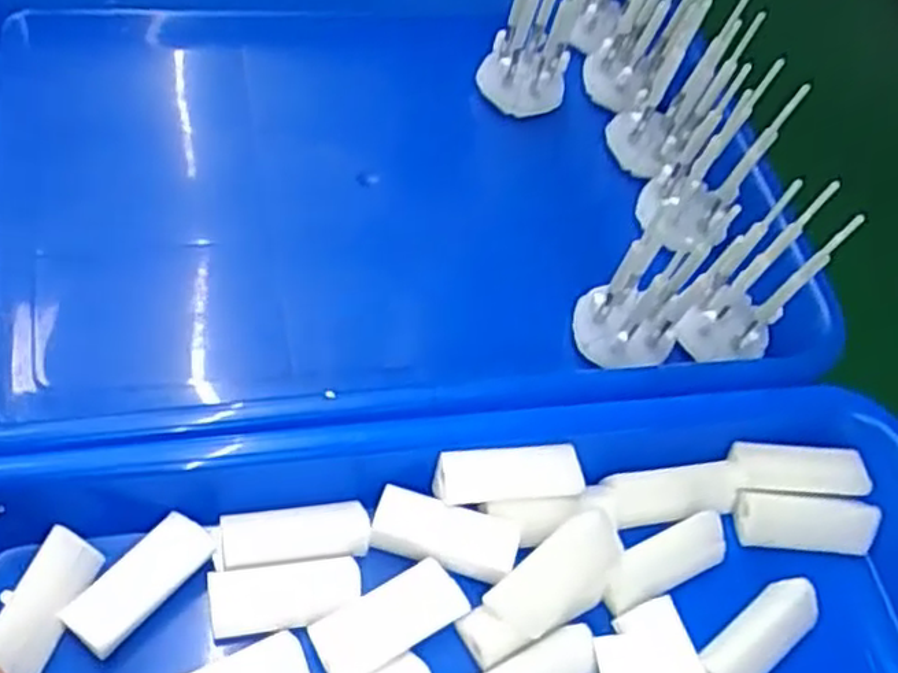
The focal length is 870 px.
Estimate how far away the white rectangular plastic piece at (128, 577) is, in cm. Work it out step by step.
Edges: (78, 640), (199, 524)
True size ~ 5.0 cm
Apparent size = sqrt((199 - 78)**2 + (640 - 524)**2) = 168 px
Distance from the camera = focal length * true size / apparent size = 870 * 5.0 / 168 = 25.9 cm
